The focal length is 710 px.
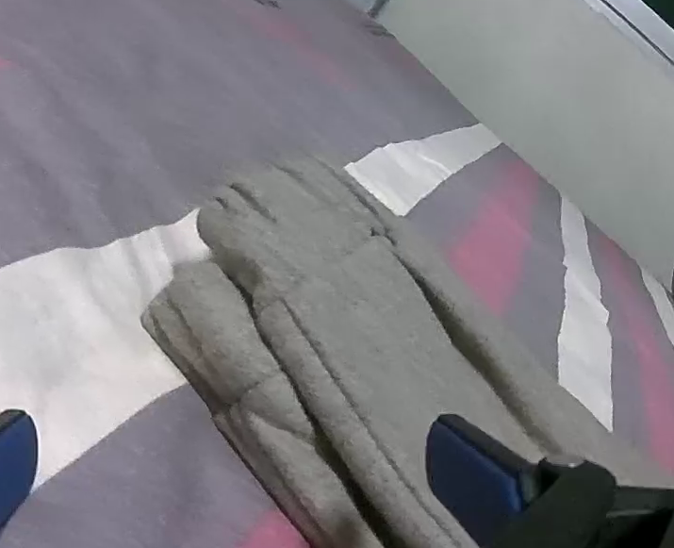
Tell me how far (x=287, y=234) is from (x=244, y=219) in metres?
0.016

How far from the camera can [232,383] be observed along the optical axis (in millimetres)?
197

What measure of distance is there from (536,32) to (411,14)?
1.056ft

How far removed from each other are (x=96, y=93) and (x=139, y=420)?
0.615 ft

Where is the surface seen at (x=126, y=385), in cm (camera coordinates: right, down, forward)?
(-5.7, 3.1, 18.4)

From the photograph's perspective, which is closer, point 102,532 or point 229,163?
point 102,532

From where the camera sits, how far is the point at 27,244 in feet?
0.647

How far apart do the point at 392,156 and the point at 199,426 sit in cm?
42.5

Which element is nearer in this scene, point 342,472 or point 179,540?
point 179,540

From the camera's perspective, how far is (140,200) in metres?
0.261

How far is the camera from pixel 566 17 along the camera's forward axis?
1616 millimetres

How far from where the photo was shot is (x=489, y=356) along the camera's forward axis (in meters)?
0.269

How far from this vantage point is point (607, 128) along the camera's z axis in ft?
5.429

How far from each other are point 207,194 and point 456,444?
19.9 centimetres

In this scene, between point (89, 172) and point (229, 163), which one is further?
point (229, 163)

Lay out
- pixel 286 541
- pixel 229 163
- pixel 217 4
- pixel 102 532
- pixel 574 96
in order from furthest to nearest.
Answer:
pixel 574 96 → pixel 217 4 → pixel 229 163 → pixel 286 541 → pixel 102 532

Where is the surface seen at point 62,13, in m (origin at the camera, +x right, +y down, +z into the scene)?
(-0.152, -0.148, 0.356)

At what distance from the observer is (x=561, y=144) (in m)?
1.687

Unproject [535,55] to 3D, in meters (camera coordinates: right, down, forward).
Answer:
(0.508, -0.537, 1.654)

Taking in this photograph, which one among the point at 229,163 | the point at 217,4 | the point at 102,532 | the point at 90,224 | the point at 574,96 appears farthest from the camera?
the point at 574,96

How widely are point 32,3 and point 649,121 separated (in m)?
1.623

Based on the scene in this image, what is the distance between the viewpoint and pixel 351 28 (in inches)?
41.49

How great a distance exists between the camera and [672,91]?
5.230ft
